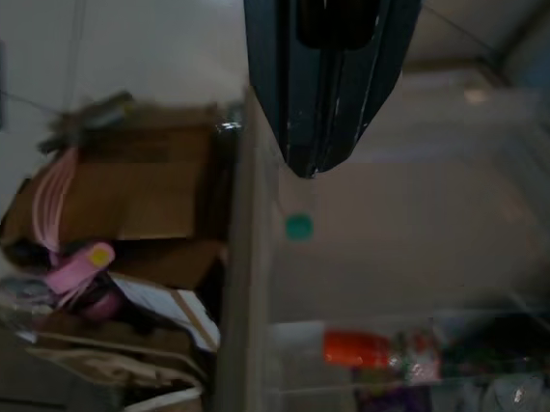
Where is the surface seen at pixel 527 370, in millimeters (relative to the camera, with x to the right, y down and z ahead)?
(215, 139, 317)

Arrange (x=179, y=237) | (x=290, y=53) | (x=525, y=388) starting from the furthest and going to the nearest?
(x=179, y=237), (x=525, y=388), (x=290, y=53)

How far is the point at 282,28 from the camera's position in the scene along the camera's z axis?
0.068 meters

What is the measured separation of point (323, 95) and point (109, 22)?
2.647 feet

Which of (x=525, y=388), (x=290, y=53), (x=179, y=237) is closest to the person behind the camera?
(x=290, y=53)

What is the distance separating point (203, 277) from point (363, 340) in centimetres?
35.9

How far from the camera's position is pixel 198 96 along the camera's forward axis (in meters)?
0.849

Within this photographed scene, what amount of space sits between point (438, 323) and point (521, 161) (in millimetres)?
316

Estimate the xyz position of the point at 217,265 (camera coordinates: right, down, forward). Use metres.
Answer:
(-0.099, 0.104, 0.665)

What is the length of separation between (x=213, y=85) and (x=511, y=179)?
1.959ft

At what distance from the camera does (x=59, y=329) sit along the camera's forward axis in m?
0.719

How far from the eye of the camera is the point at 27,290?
72.2 centimetres

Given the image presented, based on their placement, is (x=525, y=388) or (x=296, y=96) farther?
(x=525, y=388)

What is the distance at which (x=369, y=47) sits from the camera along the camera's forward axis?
0.226 feet

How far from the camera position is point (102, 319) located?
747mm

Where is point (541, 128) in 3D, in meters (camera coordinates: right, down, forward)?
(0.371, -0.107, 0.527)

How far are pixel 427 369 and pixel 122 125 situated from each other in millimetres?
804

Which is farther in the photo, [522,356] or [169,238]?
[169,238]

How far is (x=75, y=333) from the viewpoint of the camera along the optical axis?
72.2cm

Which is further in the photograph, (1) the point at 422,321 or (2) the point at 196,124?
(2) the point at 196,124

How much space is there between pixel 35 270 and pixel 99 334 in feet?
0.564

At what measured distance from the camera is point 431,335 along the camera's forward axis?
1.130 feet

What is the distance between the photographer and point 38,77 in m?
0.807
